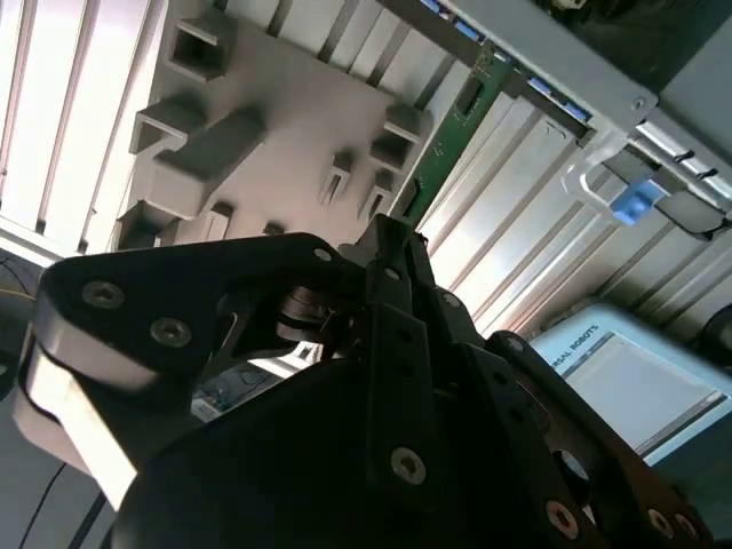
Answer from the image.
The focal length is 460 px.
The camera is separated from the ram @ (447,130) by sixteen centimetres.
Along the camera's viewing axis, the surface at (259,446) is seven centimetres out.
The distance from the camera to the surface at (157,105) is thirty-three centimetres.
